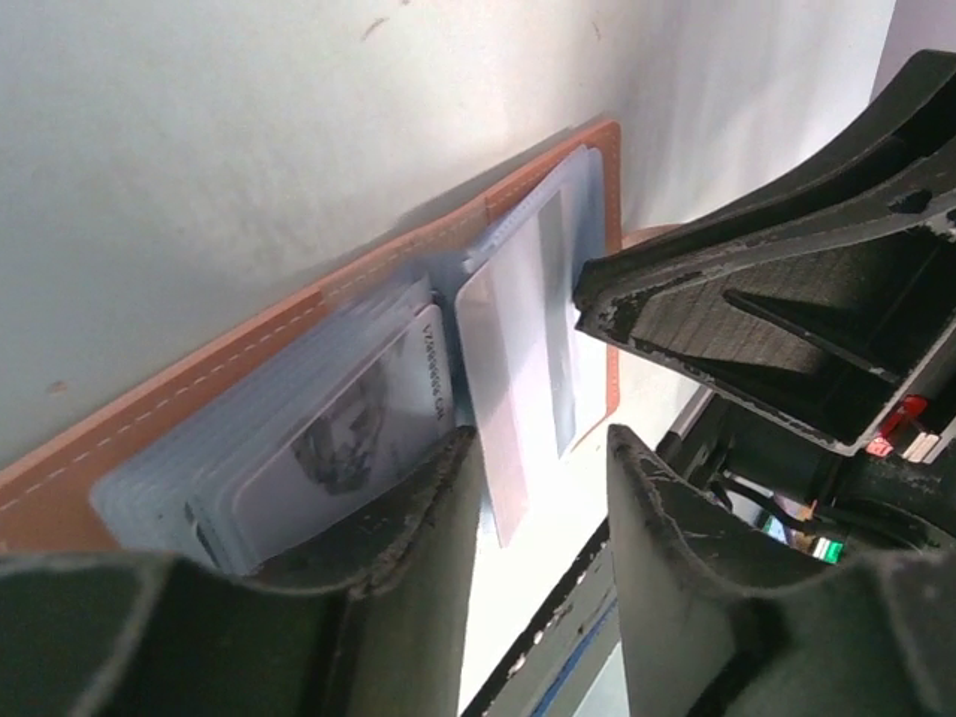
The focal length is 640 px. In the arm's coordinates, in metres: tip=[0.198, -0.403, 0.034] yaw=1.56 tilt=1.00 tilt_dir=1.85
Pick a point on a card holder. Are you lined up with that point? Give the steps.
Card holder: pixel (29, 511)
Spot straight below the gripper: (494, 416)
Offset right in the image ~ -0.082 m
Offset up in the image ~ 0.038 m, after correcting for the viewing angle (in raw pixels, the point is below the landing spot)
Image right, in the arm's axes = (cos(yaw), sin(yaw)) = (cos(1.56), sin(1.56)) = (0.011, 1.000)
Image up, in the arm's axes = (-sin(yaw), cos(yaw)) = (-1.000, 0.011)
Move = offset right * image right + offset up * image up = -0.082 * (0.011, 1.000) + 0.038 * (-1.000, 0.011) = (-0.039, -0.082) m
Target = tip + move = (0.198, -0.403) + (-0.039, -0.082) = (0.159, -0.485) m
Distance to move = sqrt((-0.039)**2 + (-0.082)**2) = 0.091 m
Lined up (within 0.02 m)? 0.091 >= 0.02, so no
